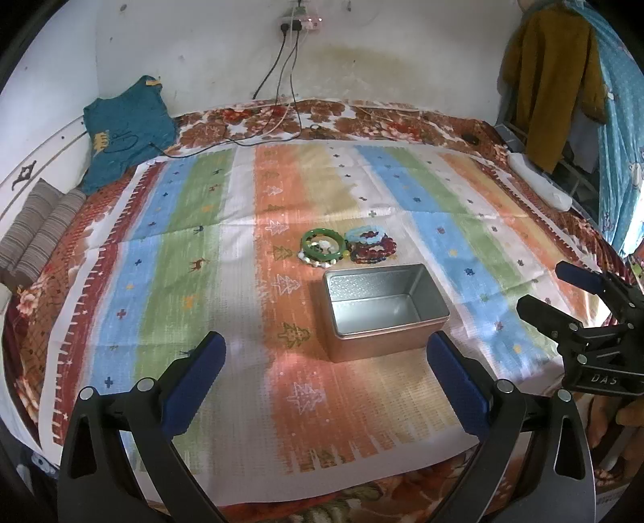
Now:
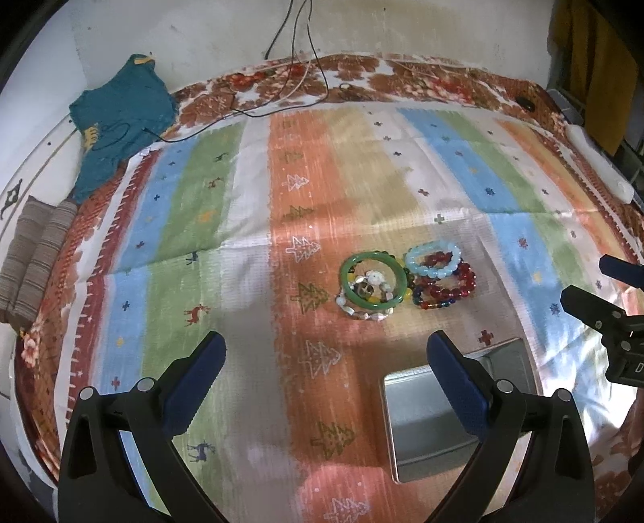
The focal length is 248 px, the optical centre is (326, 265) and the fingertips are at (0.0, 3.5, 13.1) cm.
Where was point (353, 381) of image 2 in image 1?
[308, 301]
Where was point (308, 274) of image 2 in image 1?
[280, 241]
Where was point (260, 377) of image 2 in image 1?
[244, 294]
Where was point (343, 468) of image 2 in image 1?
[301, 358]
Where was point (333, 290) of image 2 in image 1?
[296, 249]
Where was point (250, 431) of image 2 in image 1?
[233, 328]
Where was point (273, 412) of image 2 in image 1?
[251, 315]
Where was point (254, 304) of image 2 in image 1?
[242, 256]
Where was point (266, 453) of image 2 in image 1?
[244, 345]
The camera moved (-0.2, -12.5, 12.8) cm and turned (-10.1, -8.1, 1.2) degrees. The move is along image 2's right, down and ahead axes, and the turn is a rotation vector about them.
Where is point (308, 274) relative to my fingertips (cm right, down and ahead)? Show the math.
Same point in image 1: (280, 241)
Lens distortion: small
Corrected for the turn = (280, 241) rotated by (10.1, 8.1, -1.2) degrees = (314, 197)
Disparity in y = 197 - 274 = -77 px
Pixels from centre = 197 - 265 = -68 px
Depth = (focal length × move down - pixels from centre × move ahead) / disparity = (248 × (-12.5) - (-68) × 12.8) / (-77) = (-3100 - (-870.4)) / (-77) = -2229.6 / (-77) = 29.0 cm
Right of the camera = (x - centre x) × depth / focal length = (308 - 326) × 29.0 / 248 = -2.1 cm
Down from the camera = (y - centre y) × depth / focal length = (274 - 265) × 29.0 / 248 = 1.1 cm
Offset = (right, down, depth) - fingertips = (-2.1, 1.1, 29.0) - (0.0, 3.5, 13.1) = (-2.1, -2.4, 15.9) cm
Would closing now pinch that exact spot? no
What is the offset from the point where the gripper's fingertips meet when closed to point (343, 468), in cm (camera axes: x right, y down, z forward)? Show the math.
Same point in image 1: (301, 358)
Lens distortion: too large to triangulate
Depth by eye ≈ 16.9 cm
Right of the camera ≈ 1.5 cm
Down from the camera ≈ 18.5 cm
Offset = (right, down, depth) - fingertips = (1.5, 18.5, 16.9) - (0.0, 3.5, 13.1) = (1.5, 15.0, 3.8) cm
Would closing now pinch that exact spot? no
